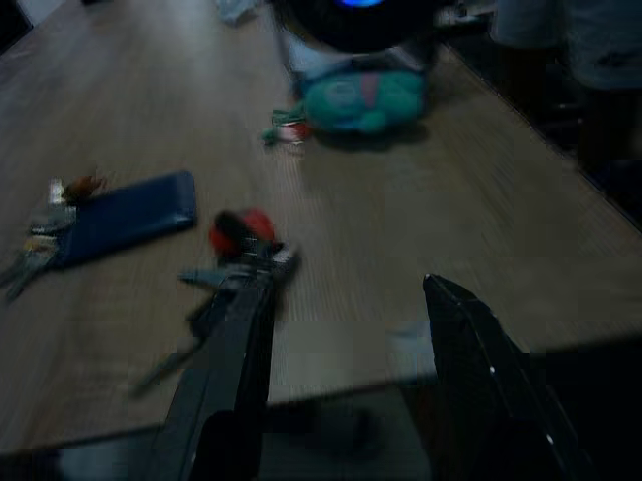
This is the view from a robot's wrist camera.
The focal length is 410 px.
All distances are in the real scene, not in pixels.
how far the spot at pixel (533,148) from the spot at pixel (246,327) approximately 27.6 cm
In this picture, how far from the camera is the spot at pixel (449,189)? approximately 27.2 cm
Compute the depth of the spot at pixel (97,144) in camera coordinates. approximately 42.1 cm
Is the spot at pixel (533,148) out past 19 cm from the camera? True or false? true
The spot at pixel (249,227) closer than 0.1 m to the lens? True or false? false
